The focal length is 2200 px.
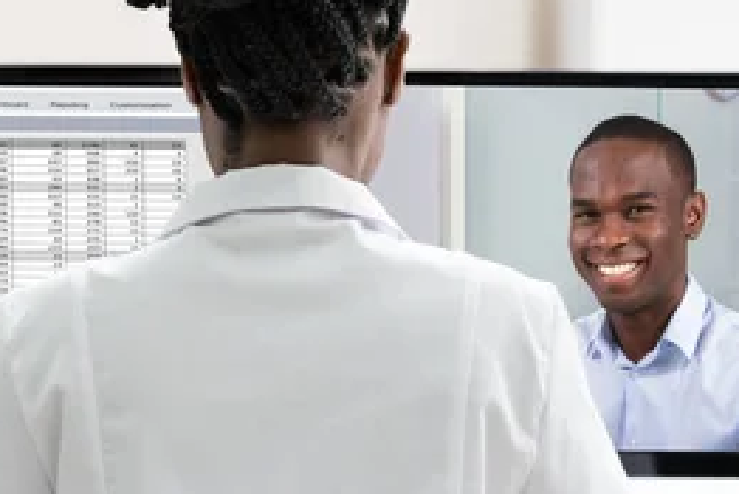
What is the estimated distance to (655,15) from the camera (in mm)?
3799

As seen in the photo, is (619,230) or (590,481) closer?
(590,481)

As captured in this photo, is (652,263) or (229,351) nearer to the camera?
(229,351)

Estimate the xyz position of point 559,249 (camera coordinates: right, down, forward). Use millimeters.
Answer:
(169, 3, 1983)

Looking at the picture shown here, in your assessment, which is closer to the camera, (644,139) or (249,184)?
(249,184)

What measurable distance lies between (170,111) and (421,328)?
0.74 m

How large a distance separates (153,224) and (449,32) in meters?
2.16

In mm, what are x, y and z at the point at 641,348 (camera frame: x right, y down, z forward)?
(242, 91, 1987)

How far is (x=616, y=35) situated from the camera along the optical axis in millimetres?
3786

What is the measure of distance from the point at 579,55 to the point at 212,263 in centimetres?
264

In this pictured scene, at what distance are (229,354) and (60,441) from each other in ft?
0.39

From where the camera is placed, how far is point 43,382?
1.29 m

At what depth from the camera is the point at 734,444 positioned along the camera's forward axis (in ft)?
6.64

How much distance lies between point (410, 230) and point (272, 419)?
0.76 metres

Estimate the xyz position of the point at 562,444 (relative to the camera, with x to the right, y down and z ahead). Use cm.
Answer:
(11, 12, 132)

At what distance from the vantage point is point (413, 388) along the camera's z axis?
1.28 meters

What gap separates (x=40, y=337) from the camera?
129cm

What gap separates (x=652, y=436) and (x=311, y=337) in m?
0.80

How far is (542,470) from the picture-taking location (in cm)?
131

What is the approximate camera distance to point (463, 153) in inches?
78.7

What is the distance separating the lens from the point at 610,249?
78.0 inches
